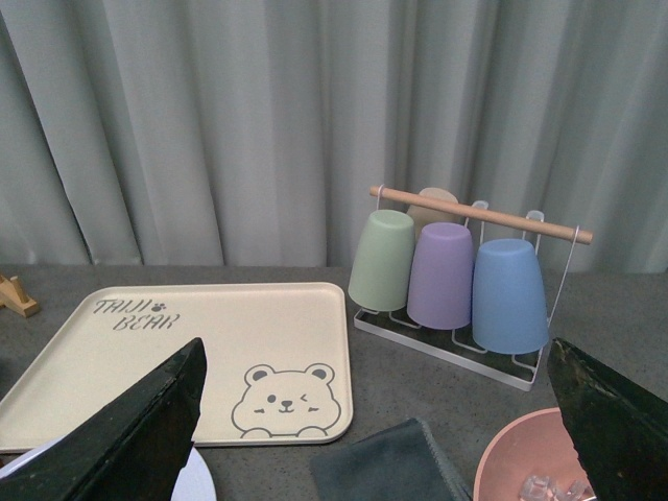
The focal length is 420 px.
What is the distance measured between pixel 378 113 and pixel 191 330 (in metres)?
0.394

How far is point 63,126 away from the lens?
574 millimetres

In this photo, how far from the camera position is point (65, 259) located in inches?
28.15

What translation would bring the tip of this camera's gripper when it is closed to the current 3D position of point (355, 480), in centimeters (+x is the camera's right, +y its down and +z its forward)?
(1.0, 17.7, 26.4)

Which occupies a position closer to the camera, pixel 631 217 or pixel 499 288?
pixel 499 288

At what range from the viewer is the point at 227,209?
26.30 inches

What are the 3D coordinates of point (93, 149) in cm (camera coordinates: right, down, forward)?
(-35.3, -15.5, 60.3)

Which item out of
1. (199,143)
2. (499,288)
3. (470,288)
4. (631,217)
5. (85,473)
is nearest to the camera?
(85,473)

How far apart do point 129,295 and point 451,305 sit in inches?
18.87

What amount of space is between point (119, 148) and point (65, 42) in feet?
0.487

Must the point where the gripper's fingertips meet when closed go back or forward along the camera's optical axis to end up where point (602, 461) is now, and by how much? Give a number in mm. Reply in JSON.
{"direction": "back", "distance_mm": 18}

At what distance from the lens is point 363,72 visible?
555 mm

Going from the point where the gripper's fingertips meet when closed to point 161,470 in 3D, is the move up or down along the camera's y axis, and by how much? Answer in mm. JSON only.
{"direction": "down", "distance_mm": 19}

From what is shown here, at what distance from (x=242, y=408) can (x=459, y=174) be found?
44.8 cm

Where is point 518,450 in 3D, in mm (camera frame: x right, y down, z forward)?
(141, 150, 317)

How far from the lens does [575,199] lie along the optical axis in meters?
0.647

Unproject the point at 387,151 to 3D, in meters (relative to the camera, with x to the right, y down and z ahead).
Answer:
(0.077, -0.151, 0.606)

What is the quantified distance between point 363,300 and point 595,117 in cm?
43.1

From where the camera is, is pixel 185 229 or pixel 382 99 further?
pixel 185 229

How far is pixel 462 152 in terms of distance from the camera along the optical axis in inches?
24.17

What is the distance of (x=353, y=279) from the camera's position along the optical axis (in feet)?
1.672

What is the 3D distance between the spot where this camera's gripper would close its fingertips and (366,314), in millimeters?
473

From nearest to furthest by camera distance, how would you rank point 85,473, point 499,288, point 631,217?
point 85,473, point 499,288, point 631,217

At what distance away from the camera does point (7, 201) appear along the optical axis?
65.1 cm

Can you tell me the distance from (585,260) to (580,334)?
0.194 meters

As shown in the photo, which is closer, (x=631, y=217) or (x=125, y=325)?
(x=125, y=325)

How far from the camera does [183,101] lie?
1.867ft
